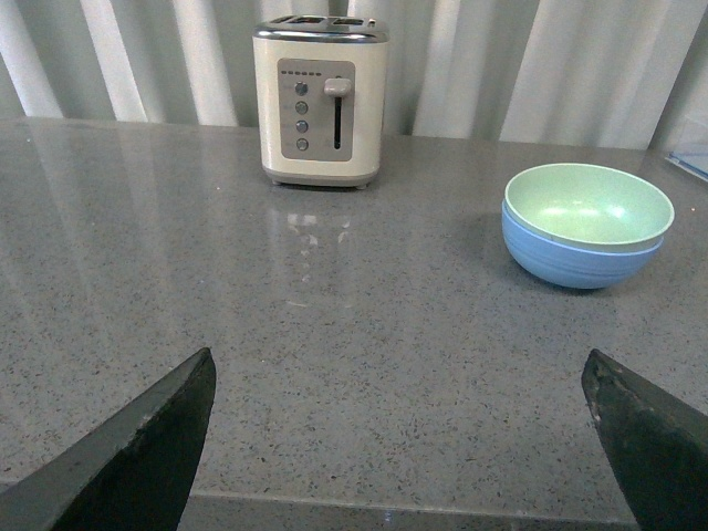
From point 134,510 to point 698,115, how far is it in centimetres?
98.9

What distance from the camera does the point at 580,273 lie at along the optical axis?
1.171ft

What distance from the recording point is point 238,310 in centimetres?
35.3

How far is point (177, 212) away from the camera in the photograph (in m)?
0.50

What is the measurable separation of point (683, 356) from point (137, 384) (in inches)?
15.24

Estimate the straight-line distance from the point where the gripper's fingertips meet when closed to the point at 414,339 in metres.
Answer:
0.23

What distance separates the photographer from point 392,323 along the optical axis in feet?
1.13

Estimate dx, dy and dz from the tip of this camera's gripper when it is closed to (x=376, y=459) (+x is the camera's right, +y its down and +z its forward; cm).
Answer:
(0.4, 8.3, 14.4)

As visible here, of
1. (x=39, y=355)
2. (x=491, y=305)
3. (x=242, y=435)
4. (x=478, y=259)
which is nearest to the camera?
(x=242, y=435)

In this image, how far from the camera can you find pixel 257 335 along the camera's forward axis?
328 millimetres

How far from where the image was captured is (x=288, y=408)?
27.3 centimetres

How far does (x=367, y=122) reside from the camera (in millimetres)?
507

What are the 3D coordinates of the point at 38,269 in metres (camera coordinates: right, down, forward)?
(-0.283, -0.002, 0.393)

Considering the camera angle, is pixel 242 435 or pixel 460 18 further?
pixel 460 18

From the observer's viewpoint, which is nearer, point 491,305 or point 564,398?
point 564,398

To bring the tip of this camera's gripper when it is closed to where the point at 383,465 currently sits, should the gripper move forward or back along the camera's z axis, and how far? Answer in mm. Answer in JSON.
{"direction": "forward", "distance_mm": 142}

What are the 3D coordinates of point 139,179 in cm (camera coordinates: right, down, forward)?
(-28.0, -12.1, 57.6)

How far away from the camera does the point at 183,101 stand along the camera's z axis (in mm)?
802

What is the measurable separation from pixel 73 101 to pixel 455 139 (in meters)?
0.70

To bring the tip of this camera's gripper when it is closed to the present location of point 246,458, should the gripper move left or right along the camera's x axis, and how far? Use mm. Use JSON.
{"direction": "left", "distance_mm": 68}

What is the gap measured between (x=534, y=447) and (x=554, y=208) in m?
0.28

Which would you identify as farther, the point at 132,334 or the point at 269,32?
the point at 269,32

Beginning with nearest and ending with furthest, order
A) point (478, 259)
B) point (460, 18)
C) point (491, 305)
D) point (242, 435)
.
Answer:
point (242, 435)
point (491, 305)
point (478, 259)
point (460, 18)

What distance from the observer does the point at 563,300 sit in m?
0.38

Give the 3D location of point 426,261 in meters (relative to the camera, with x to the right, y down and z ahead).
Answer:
(0.070, -0.010, 0.426)

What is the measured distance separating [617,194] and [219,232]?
396mm

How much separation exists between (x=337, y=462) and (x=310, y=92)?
38.8 cm
